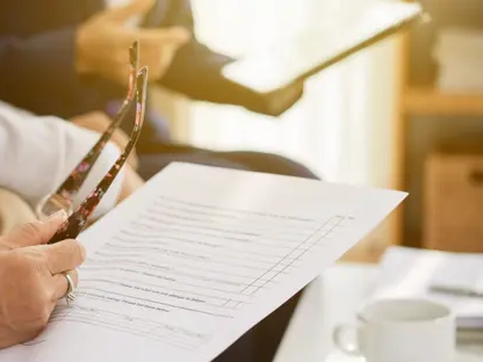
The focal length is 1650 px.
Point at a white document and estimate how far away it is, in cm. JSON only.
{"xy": [177, 282], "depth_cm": 99.9}
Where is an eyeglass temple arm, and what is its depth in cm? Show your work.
Location: (110, 176)
Opposite edges: (57, 241), (148, 70)
Apparent span = √((148 − 57)² + (241 − 70)²) = 194 px
Actual span ≈ 11.9 cm
Distance from the camera = focal length × actual span ÷ apparent span = 1650 × 11.9 ÷ 194 = 101.2 cm
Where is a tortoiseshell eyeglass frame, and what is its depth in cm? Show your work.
Location: (93, 153)
Opposite edges: (47, 216), (137, 44)
Apparent span = √((137 − 47)² + (216 − 44)²) = 194 px
Actual span ≈ 13.3 cm
Distance from the camera = focal length × actual span ÷ apparent span = 1650 × 13.3 ÷ 194 = 113.1 cm
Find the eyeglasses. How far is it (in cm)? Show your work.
Location: (93, 156)
Opposite edges: (53, 241), (146, 67)
Apparent span = √((146 − 53)² + (241 − 67)²) = 197 px
Actual span ≈ 12.3 cm
Distance from the camera = focal length × actual span ÷ apparent span = 1650 × 12.3 ÷ 197 = 103.0 cm
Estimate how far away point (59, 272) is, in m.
0.984
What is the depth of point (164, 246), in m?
1.044
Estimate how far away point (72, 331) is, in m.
0.971
